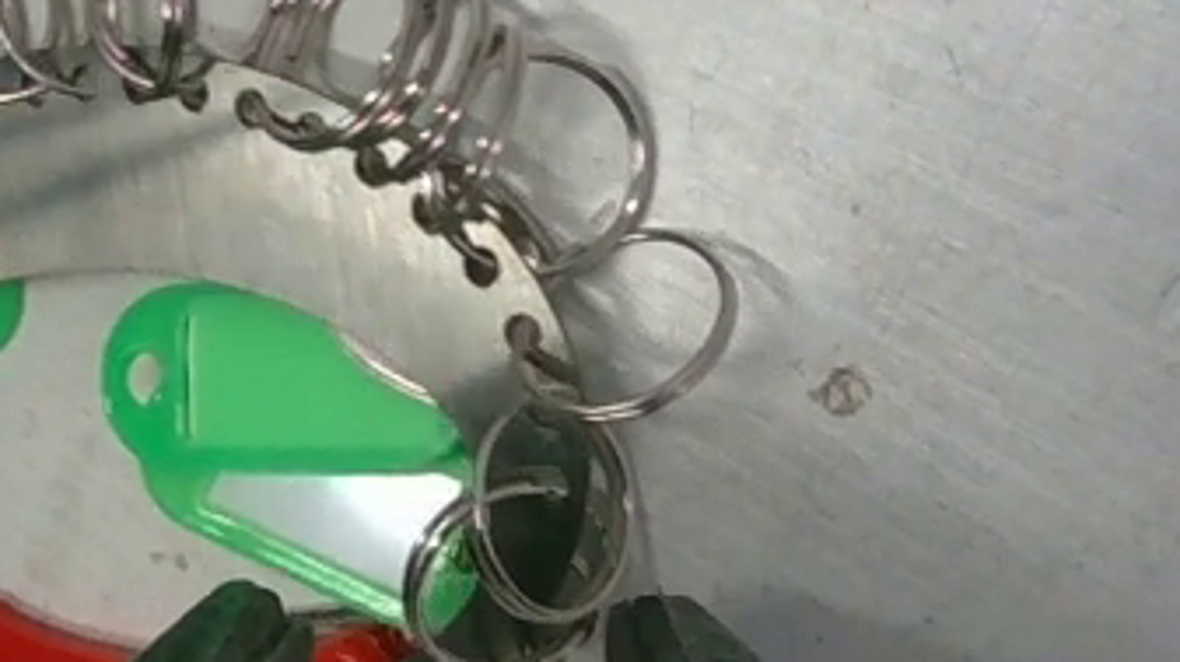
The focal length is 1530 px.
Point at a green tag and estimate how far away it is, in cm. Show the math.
Location: (236, 390)
Opposite edges: (281, 469), (286, 305)
Apparent size = sqrt((286 - 281)^2 + (469 - 305)^2) = 164 px
Real size: about 1.9 cm
Distance = focal length * real size / apparent size = 1530 * 1.9 / 164 = 17.7 cm
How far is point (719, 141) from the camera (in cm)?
15.1
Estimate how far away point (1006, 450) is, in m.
0.14
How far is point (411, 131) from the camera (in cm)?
16.3
